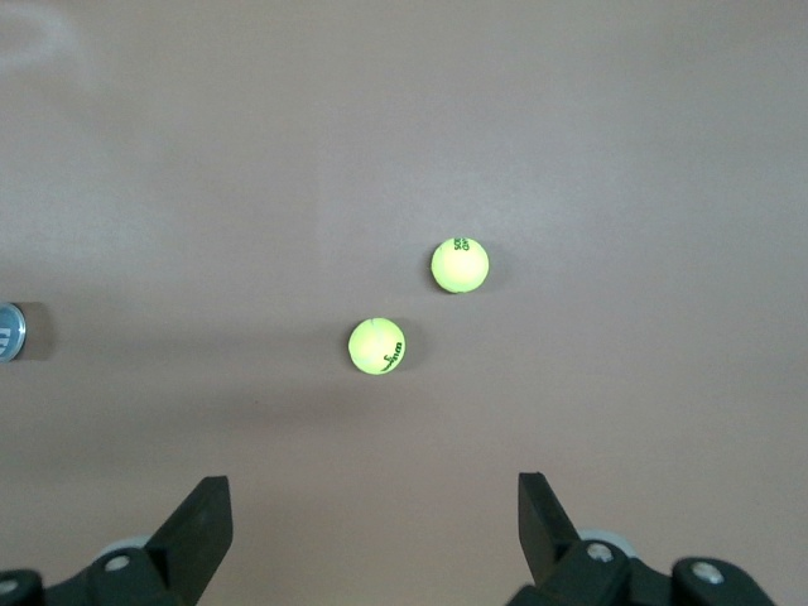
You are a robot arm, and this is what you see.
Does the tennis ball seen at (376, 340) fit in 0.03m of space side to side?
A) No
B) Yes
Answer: A)
